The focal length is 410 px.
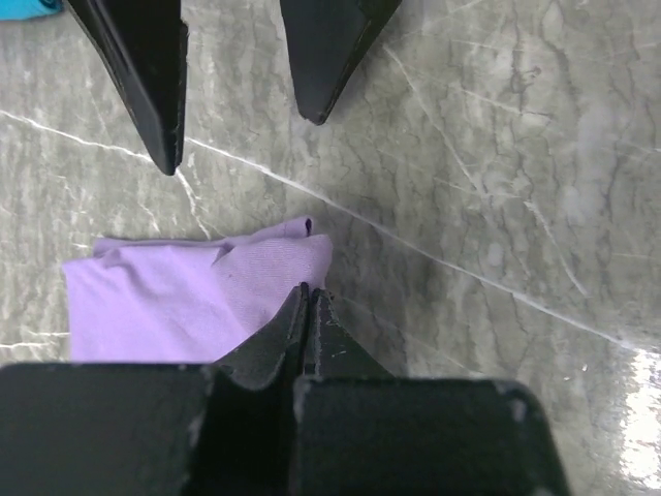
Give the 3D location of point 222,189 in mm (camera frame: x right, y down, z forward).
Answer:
(-64, -37, 244)

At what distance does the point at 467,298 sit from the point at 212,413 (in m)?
0.17

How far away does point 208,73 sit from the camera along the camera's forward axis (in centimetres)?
25.1

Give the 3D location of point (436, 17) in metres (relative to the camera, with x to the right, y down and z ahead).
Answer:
(0.052, -0.113, 0.195)

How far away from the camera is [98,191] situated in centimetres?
28.9

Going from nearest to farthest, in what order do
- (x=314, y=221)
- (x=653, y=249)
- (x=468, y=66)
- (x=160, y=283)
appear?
1. (x=653, y=249)
2. (x=468, y=66)
3. (x=314, y=221)
4. (x=160, y=283)

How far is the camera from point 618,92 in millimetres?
164

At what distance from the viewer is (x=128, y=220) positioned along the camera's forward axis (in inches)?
10.87

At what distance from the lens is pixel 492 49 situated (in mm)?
184

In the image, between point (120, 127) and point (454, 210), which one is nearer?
point (454, 210)

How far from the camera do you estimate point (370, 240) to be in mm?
205

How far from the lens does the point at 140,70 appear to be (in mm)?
115

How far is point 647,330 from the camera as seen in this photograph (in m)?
0.16

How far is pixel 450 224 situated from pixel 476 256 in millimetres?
19

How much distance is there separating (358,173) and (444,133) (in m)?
0.05

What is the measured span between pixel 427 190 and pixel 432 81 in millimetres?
53

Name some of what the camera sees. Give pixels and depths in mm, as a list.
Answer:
- cloth (176, 306): 241 mm

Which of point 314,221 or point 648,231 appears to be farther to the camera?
point 314,221
